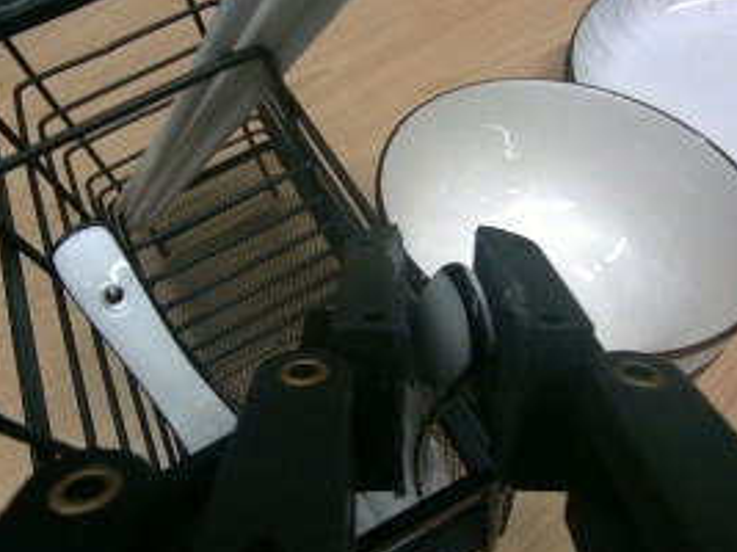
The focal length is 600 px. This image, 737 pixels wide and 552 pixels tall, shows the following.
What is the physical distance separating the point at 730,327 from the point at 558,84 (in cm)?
10.4

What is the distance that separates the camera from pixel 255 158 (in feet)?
0.966

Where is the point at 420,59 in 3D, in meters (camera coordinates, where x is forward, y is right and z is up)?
(0.350, 0.031, 0.128)

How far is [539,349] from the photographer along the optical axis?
0.073 meters

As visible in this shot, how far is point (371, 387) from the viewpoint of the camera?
0.077 metres

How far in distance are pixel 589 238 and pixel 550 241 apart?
1.3 cm

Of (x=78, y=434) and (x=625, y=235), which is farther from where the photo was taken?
(x=78, y=434)

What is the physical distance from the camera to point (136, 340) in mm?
153

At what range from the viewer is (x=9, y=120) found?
38.1 cm

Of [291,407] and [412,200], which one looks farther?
[412,200]

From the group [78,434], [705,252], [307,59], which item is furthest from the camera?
[307,59]

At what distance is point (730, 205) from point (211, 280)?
0.216m

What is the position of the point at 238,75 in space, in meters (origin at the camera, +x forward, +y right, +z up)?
(0.148, -0.032, 0.050)

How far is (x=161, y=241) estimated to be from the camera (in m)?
0.290

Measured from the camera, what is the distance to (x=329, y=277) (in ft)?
0.910

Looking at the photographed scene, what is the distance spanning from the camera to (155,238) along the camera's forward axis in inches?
11.26

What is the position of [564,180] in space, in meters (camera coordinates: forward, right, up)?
(0.208, 0.069, 0.034)

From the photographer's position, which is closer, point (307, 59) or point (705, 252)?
point (705, 252)

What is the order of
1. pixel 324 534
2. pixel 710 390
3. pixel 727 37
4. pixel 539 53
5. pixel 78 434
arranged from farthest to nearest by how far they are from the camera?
1. pixel 539 53
2. pixel 727 37
3. pixel 78 434
4. pixel 710 390
5. pixel 324 534

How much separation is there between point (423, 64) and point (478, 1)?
0.066 m

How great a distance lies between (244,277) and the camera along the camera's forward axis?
28.5 cm

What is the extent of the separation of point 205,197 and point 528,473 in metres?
0.269

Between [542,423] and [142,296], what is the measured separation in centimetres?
11.2
